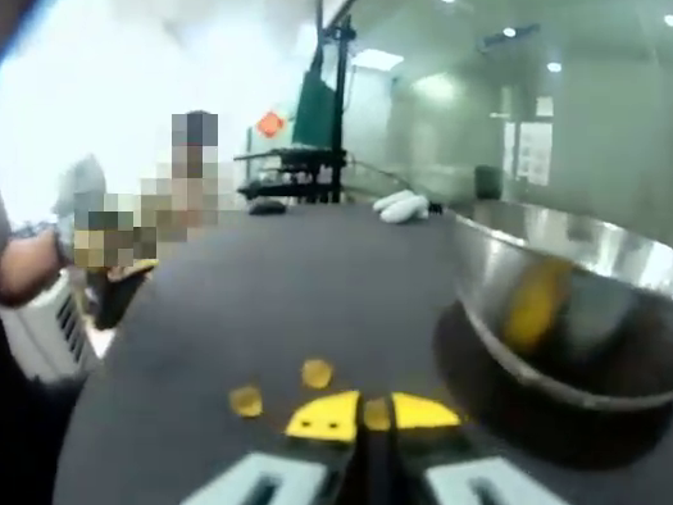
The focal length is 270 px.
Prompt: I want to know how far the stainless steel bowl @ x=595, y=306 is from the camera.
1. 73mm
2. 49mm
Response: 2

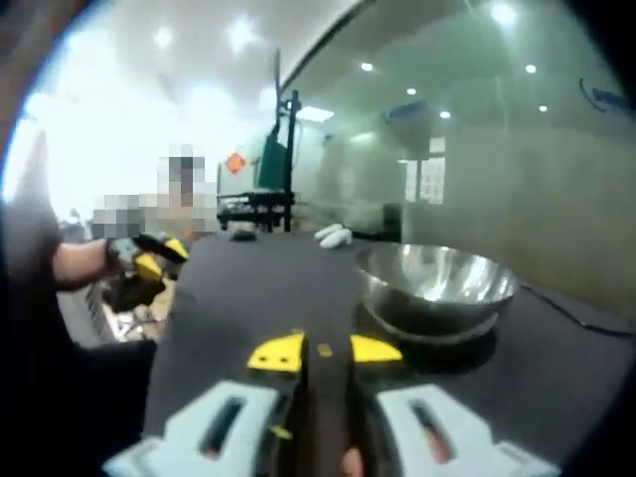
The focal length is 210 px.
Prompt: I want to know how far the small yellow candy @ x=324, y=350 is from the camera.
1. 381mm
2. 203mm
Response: 2

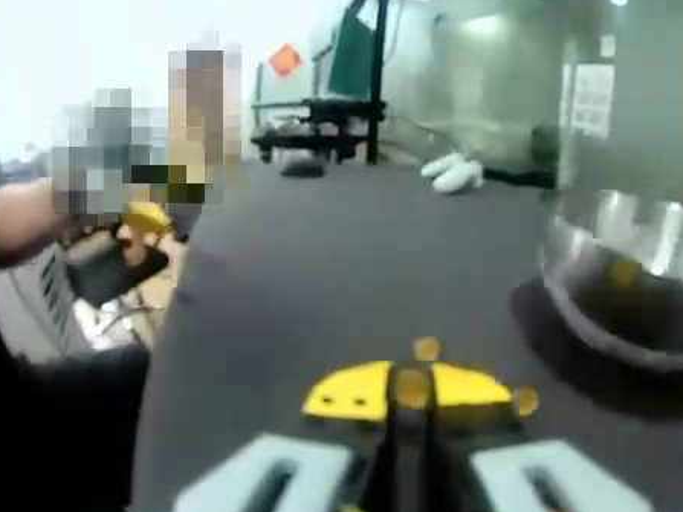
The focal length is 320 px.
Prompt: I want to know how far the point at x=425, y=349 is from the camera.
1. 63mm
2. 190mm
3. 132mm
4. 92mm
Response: 2

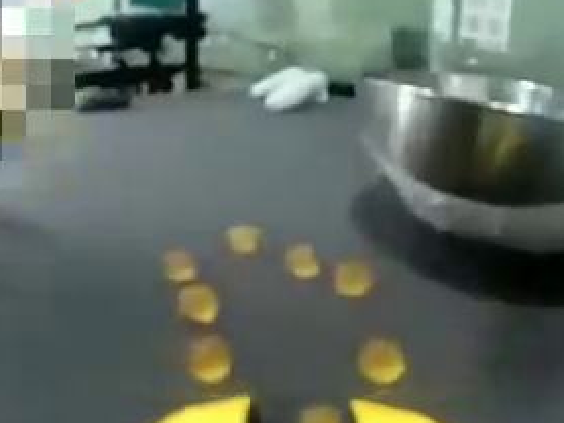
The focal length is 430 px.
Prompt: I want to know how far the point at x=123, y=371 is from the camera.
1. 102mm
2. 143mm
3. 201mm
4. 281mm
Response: 2

